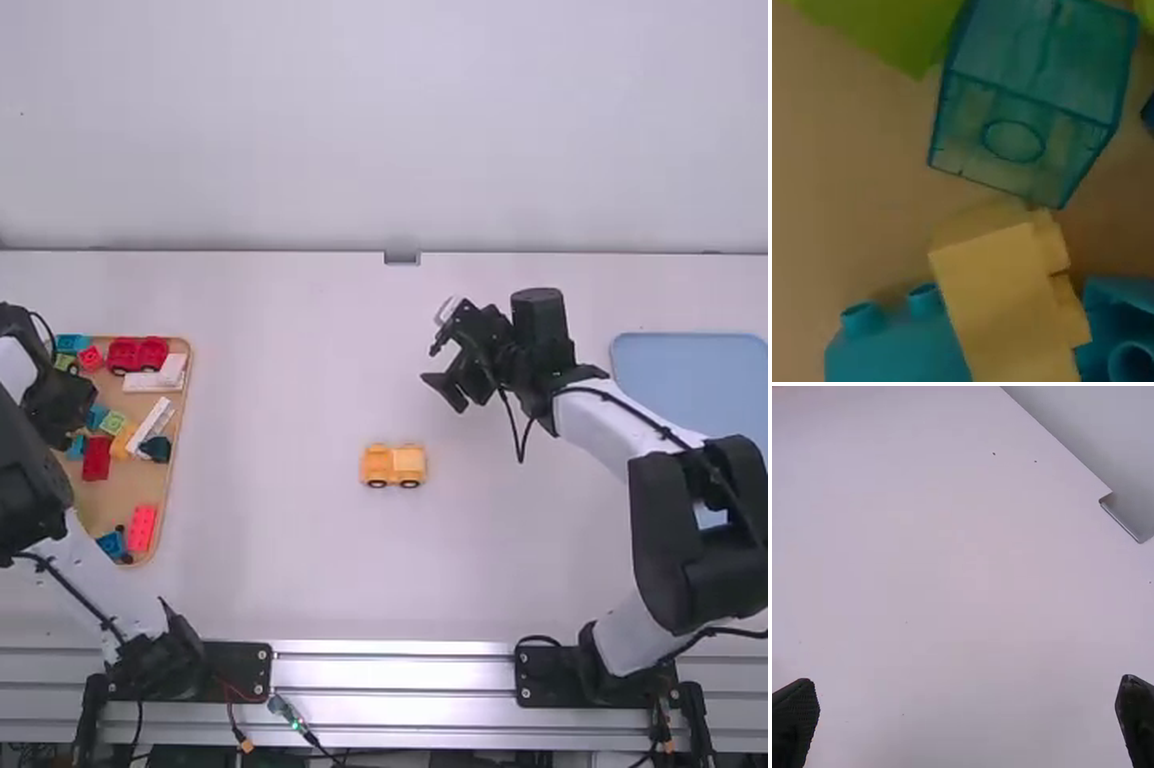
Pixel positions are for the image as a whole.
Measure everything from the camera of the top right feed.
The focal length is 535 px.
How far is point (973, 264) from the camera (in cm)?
9.8
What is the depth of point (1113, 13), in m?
0.106
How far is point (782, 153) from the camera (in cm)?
12.4
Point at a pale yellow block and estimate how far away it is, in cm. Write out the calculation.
Position in the image: (1011, 333)
Opposite edges: (963, 351), (1082, 307)
Apparent size = √((1082 − 963)² + (351 − 307)²) = 127 px
Physical size ≈ 2.6 cm
Depth = focal length × physical size / apparent size = 535 × 2.6 / 127 = 11.0 cm
